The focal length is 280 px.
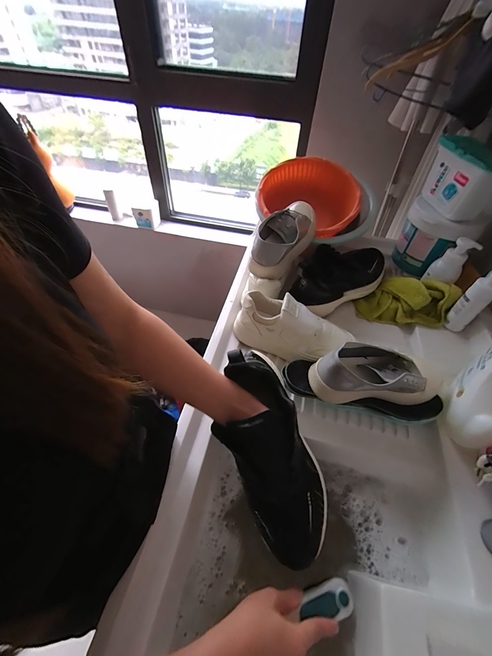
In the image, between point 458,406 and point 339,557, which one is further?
point 458,406

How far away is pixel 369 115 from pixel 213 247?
84.5 cm

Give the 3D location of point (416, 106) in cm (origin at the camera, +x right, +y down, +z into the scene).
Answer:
(45.3, -58.9, 74.3)

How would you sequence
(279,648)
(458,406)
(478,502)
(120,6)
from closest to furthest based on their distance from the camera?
(279,648)
(478,502)
(458,406)
(120,6)

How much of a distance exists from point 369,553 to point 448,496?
6.20 inches

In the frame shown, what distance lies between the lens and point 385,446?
1.659ft

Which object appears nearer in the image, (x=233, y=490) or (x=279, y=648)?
(x=279, y=648)

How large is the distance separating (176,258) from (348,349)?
1.408 meters

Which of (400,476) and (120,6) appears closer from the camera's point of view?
(400,476)

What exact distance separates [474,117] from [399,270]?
1.153 ft

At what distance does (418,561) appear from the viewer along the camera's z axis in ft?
1.463

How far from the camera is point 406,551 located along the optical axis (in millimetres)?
447

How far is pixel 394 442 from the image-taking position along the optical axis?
51.0cm

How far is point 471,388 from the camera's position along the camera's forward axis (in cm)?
47.2

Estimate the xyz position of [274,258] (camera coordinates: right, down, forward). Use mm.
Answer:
(63, -151, 606)

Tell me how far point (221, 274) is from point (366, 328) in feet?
3.558

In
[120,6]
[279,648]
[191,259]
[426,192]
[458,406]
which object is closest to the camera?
[279,648]

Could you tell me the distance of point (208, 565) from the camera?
16.80 inches

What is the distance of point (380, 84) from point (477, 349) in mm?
671

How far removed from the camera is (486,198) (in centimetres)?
62.4

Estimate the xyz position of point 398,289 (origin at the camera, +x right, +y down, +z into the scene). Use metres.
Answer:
(0.385, -0.097, 0.706)

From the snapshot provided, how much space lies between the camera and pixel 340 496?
1.614 feet

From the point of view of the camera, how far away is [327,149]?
1235 mm
